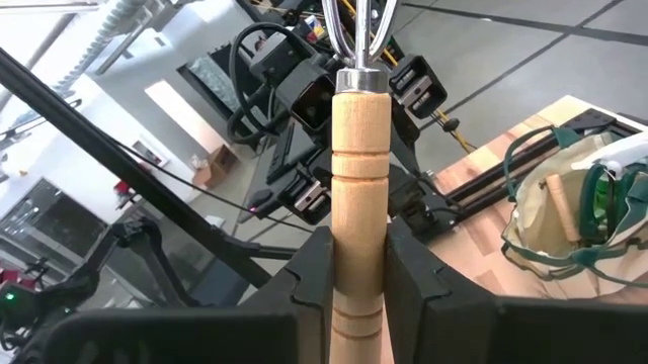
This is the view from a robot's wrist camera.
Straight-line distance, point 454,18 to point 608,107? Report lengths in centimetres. About 304 cm.
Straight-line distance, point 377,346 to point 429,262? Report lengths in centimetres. About 4 cm.
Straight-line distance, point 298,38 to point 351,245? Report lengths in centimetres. About 28 cm.
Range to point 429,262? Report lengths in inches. About 3 in.
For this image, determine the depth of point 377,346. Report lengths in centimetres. About 11 cm.
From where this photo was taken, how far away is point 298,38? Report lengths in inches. About 13 in.
